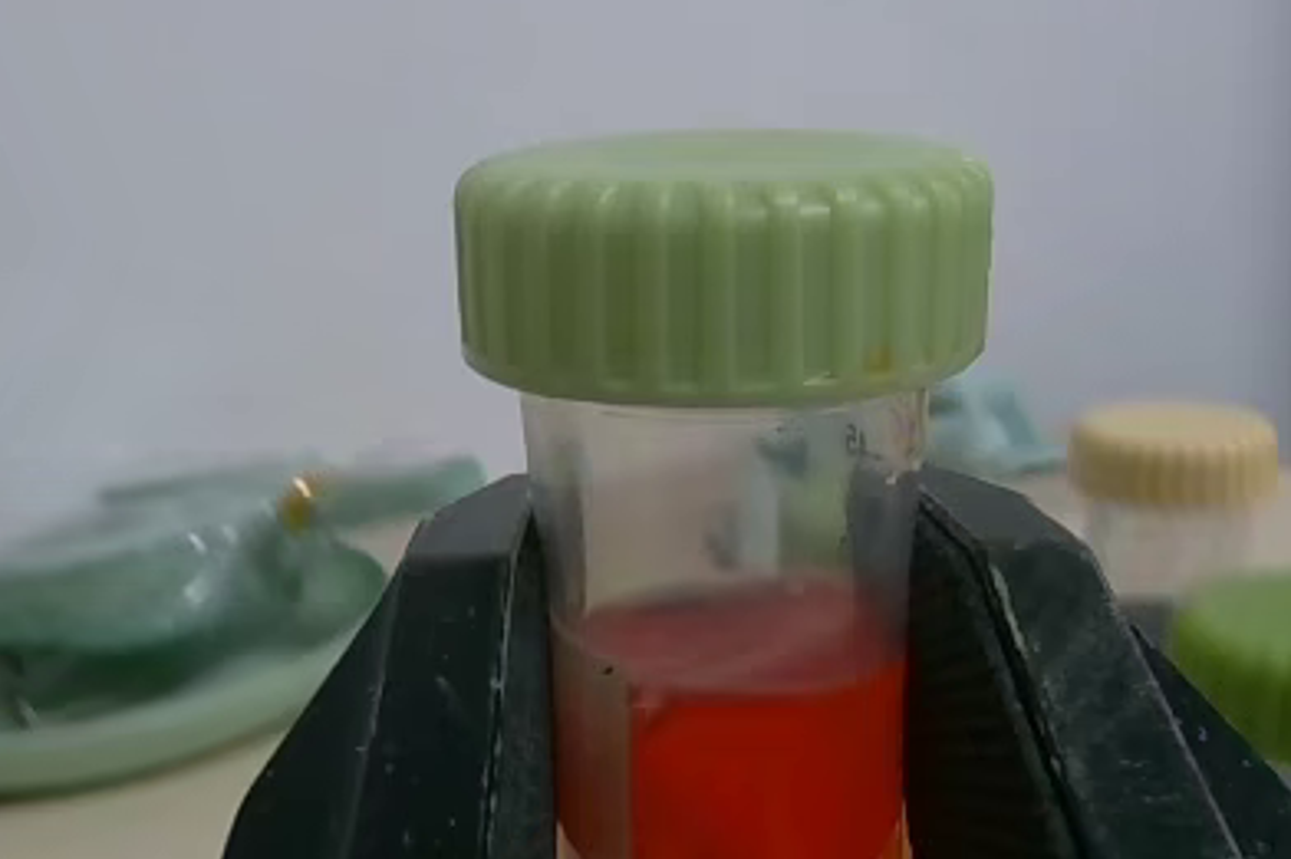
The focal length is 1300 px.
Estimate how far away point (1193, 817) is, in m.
0.06
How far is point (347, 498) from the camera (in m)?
0.43
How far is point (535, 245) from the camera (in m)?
0.07
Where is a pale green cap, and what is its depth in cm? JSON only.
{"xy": [742, 268], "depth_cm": 6.8}
